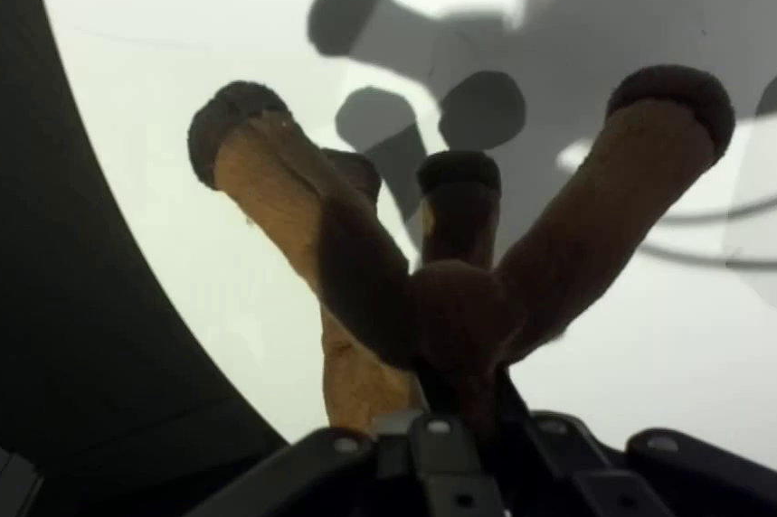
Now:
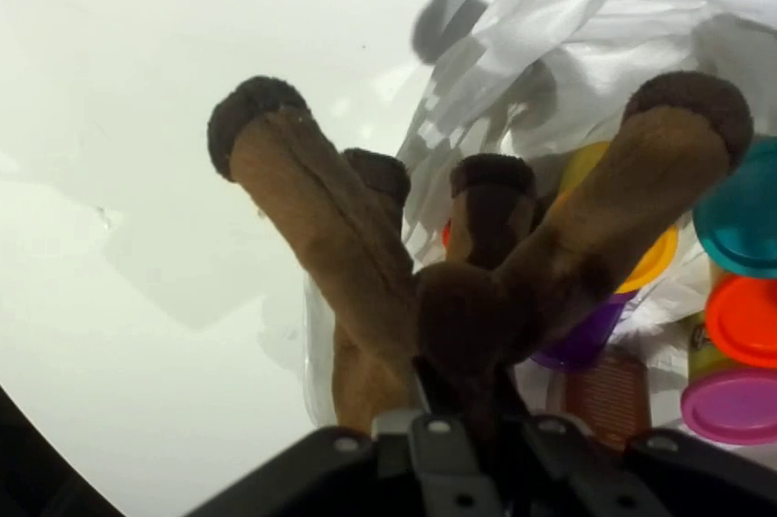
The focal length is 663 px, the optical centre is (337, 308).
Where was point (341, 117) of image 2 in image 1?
out of view
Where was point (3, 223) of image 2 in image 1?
hidden
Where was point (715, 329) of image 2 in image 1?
out of view
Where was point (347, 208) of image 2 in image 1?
moved
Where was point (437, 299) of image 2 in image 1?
moved
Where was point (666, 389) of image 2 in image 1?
out of view
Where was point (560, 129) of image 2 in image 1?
out of view
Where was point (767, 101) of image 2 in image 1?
out of view
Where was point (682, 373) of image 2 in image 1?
out of view
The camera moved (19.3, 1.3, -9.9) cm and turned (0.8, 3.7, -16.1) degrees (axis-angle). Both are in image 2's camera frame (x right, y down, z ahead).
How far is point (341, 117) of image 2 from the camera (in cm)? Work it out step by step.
In image 1: out of view, so can't triangulate
Estimated depth ≈ 32.4 cm
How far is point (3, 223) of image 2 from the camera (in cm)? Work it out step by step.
In image 1: hidden, so can't triangulate
Estimated depth ≈ 44.6 cm
